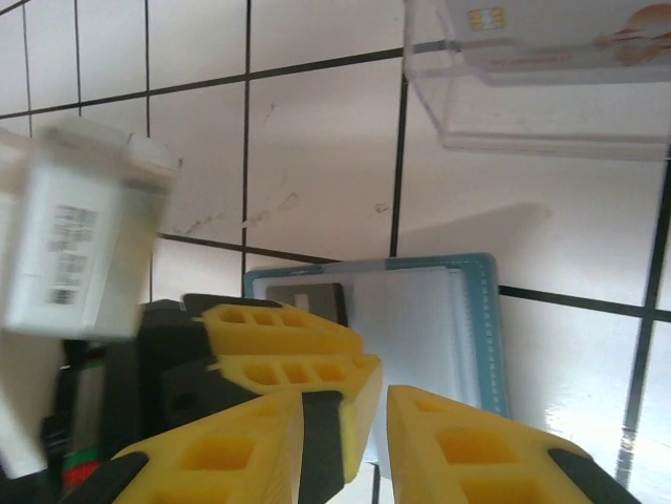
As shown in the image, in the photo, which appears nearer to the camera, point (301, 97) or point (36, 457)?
point (36, 457)

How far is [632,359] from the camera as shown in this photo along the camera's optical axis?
14.7cm

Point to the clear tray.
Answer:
(524, 137)

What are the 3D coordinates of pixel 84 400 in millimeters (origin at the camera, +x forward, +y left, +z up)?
(106, 65, -37)

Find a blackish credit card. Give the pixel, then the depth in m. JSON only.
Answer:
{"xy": [315, 297], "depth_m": 0.213}

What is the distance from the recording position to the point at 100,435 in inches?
3.73

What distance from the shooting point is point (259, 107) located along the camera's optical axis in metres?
0.235

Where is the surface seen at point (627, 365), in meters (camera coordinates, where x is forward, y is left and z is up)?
(0.148, -0.105, -0.039)

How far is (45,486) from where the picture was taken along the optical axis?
0.097 meters

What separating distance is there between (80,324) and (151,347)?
0.162 ft

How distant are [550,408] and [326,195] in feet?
0.456

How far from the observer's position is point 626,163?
0.467 feet

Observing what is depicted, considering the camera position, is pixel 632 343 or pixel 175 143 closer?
pixel 632 343

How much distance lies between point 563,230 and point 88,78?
0.366m

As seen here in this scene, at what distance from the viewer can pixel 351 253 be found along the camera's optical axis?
21.0 cm

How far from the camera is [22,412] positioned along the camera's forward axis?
0.336 feet

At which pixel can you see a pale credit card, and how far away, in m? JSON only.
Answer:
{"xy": [545, 42], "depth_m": 0.151}

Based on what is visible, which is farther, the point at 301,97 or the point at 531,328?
the point at 301,97

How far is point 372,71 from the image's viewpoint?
0.635ft

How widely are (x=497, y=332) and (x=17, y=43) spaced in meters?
0.506
